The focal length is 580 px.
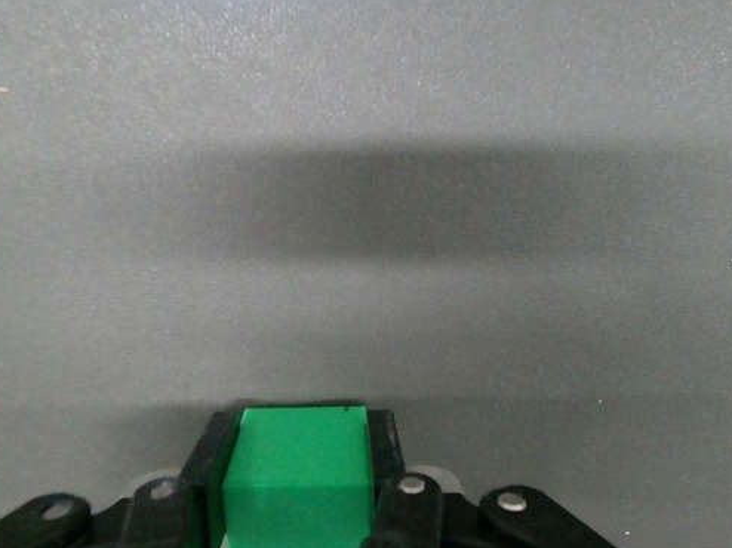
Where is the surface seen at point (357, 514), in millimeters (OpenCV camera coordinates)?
(-2, 53, 129)

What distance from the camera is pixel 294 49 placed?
0.134 metres

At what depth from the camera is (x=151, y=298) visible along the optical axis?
0.492ft

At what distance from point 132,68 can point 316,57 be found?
0.044m

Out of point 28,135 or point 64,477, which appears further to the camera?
point 64,477

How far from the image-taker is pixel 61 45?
131 millimetres

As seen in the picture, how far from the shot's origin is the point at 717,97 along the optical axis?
0.464ft

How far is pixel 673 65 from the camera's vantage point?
0.456ft

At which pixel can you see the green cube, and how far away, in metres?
(300,513), 0.129 metres

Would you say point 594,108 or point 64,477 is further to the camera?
point 64,477

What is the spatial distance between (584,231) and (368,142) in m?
0.060

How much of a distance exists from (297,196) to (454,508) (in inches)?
3.16

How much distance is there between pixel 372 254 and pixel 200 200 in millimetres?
46

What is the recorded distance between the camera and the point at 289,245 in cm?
14.7

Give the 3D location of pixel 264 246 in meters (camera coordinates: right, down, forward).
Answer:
(-0.026, -0.007, 0.147)

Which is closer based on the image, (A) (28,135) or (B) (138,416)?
(A) (28,135)

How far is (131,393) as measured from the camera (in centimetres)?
15.7

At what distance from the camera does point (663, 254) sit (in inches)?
5.99
